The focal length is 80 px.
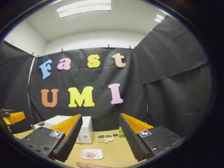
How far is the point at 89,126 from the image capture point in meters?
0.501

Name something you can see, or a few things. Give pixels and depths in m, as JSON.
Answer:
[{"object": "microwave oven", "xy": [85, 130], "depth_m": 0.442}]

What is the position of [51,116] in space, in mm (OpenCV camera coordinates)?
(-798, 508, 685)

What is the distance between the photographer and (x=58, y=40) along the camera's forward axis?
1345 mm

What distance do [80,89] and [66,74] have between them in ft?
1.008

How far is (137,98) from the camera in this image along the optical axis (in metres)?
0.991

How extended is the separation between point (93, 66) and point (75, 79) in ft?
1.088

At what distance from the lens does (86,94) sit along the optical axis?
2.968 feet

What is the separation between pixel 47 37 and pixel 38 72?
1485 mm

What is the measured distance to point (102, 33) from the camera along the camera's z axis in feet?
5.361

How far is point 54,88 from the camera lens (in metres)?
0.800

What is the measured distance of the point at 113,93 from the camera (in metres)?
0.960

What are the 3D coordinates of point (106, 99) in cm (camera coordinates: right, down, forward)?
(-6.9, 21.7, 93.2)

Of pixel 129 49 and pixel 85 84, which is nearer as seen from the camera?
pixel 85 84

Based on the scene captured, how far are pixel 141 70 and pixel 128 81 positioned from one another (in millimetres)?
299

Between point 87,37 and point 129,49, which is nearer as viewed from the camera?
point 129,49

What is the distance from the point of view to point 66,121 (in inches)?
3.78
